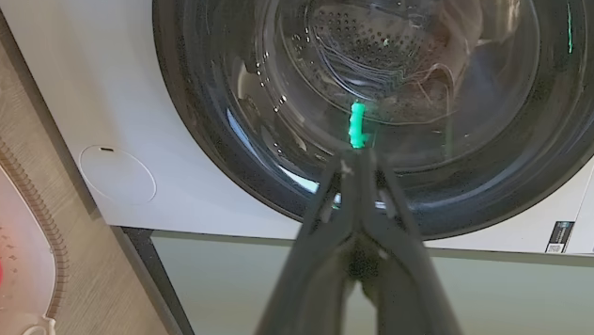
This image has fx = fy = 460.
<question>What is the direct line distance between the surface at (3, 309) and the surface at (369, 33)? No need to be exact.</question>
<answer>459 millimetres</answer>
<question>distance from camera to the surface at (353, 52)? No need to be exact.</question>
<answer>491 millimetres</answer>
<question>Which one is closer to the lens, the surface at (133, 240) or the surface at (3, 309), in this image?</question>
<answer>The surface at (3, 309)</answer>
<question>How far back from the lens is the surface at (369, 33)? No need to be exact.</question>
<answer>473 millimetres</answer>
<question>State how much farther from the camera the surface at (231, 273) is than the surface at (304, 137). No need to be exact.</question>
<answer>272 millimetres</answer>
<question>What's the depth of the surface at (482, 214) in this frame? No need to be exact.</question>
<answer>530 millimetres</answer>
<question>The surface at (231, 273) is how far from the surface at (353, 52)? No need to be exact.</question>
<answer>472 millimetres</answer>
